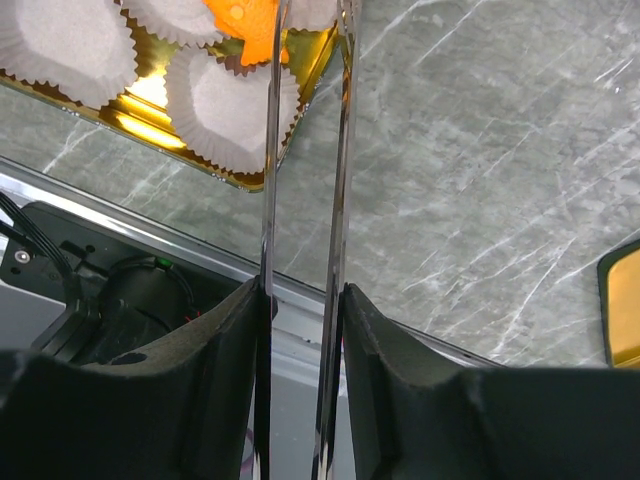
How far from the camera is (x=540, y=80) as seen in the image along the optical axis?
28.5 cm

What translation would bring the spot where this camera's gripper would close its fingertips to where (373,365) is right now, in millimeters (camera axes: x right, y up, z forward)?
(16, -6, -75)

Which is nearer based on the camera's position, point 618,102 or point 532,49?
point 532,49

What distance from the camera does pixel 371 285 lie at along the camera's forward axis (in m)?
0.345

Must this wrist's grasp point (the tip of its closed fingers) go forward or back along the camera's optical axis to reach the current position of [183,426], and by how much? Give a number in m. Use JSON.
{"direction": "back", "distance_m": 0.085}

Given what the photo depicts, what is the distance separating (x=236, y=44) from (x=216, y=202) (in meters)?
0.110

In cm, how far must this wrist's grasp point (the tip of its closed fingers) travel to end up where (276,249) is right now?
17.0

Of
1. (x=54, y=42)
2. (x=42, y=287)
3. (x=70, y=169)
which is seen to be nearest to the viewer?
(x=54, y=42)

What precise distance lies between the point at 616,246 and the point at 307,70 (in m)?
0.331

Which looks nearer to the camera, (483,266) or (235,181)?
(235,181)

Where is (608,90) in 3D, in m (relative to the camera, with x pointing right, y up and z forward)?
(0.221, 0.116, 0.296)

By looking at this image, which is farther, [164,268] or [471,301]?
[471,301]

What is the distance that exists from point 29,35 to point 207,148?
113mm

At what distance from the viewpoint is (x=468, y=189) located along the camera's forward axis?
317mm

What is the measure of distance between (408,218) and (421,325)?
0.379 ft

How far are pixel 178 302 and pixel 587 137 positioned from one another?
344mm

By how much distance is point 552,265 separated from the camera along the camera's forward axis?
36.4cm

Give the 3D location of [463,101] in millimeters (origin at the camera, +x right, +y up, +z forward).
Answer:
(106, 103, 284)

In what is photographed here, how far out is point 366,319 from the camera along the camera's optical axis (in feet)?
0.338

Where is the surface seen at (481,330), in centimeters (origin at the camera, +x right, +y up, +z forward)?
(16.3, -8.8, 38.9)

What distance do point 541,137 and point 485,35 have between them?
0.308ft

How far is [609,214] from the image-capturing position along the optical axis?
348 mm

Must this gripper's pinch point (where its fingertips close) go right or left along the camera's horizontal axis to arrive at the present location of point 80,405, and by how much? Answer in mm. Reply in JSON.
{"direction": "left", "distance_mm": 20}

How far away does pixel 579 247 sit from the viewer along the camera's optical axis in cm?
36.0

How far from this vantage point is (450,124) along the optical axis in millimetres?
290

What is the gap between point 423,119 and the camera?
0.286m

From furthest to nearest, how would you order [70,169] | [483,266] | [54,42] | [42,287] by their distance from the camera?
1. [483,266]
2. [42,287]
3. [70,169]
4. [54,42]
